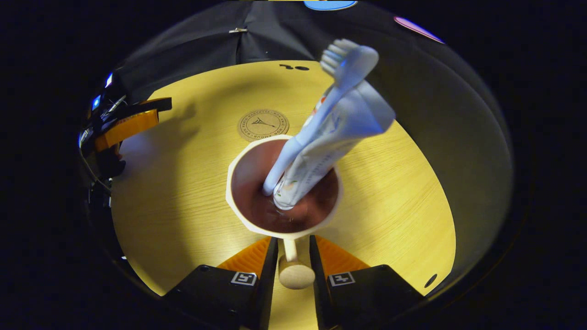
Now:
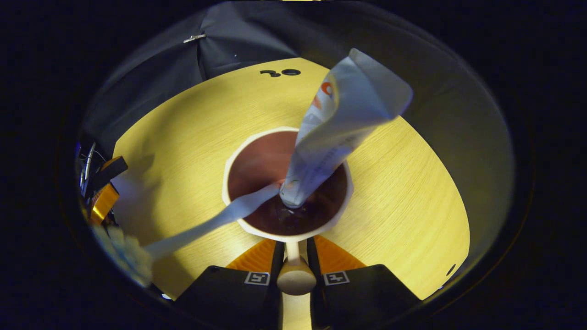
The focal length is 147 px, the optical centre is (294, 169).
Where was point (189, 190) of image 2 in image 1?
[201, 113]
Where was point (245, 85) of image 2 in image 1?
[264, 71]
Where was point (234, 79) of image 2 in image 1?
[259, 66]
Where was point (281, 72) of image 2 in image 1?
[295, 68]
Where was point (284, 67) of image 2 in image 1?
[299, 65]
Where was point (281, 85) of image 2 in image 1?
[289, 74]
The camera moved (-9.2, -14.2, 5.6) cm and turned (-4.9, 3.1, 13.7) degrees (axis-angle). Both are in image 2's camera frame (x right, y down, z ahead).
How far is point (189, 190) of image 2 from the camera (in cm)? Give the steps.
Same point in image 1: (201, 113)
Lens distortion: too large to triangulate
Depth by eye ~ 17.5 cm
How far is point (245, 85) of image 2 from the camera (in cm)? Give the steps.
Same point in image 1: (264, 71)
Lens distortion: too large to triangulate
Depth by eye ~ 30.1 cm
